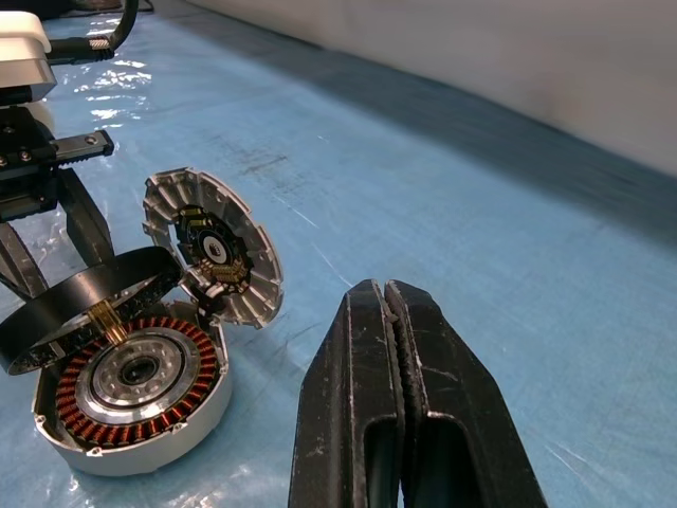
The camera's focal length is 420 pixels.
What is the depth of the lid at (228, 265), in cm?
20.2
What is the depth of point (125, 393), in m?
0.211
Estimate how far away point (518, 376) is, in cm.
26.4
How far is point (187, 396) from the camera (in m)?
0.209
